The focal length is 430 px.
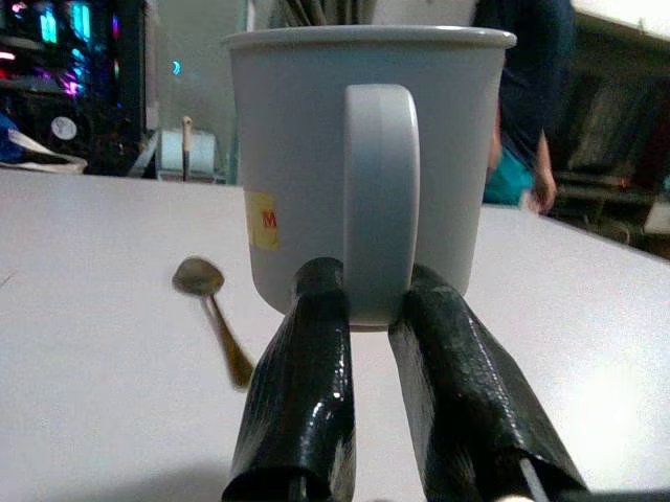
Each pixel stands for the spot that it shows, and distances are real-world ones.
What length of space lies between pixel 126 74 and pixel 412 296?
4.248ft

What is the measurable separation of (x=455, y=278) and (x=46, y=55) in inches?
55.01

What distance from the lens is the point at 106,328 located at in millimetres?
299

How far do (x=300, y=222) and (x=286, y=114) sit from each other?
2.8 cm

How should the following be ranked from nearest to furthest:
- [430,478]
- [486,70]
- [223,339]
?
[430,478] → [486,70] → [223,339]

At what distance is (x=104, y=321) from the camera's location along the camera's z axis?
30.9 centimetres

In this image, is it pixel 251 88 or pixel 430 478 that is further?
pixel 251 88

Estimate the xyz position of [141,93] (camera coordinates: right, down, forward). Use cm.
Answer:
(-52.9, -41.6, 116.8)

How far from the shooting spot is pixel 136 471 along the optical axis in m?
0.19

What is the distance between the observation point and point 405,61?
9.5 centimetres

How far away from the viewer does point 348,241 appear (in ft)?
0.27

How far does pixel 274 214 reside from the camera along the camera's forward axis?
0.400ft

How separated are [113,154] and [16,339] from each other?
90.7cm

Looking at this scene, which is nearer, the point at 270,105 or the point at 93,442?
the point at 270,105

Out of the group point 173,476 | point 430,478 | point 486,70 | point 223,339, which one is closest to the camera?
point 430,478

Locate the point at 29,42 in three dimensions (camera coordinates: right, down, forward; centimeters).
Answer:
(-80.2, -53.5, 112.7)

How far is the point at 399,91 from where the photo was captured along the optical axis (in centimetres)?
8.8

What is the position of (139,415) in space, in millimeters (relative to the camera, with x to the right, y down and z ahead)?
(-103, 90, 225)

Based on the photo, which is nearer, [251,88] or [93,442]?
[251,88]

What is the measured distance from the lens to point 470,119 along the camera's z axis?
11.0 centimetres

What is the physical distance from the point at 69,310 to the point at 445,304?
1.062ft

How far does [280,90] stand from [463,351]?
2.99 inches

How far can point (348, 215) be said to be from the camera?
81 mm
